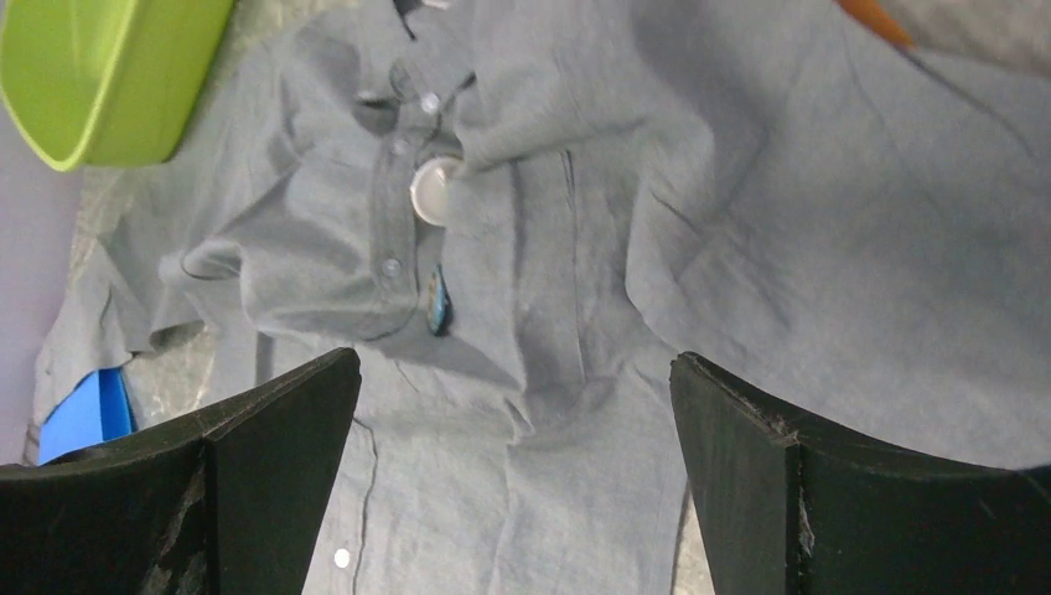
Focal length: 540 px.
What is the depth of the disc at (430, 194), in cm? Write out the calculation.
Physical size ~ 3.6 cm
Edges: (425, 221), (439, 158)
Apparent size = sqrt((439 - 425)**2 + (221 - 158)**2) = 65 px
Distance = focal length * physical size / apparent size = 540 * 3.6 / 65 = 29.9 cm
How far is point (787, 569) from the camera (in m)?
0.081
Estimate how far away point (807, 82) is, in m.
0.232
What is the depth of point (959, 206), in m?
0.205
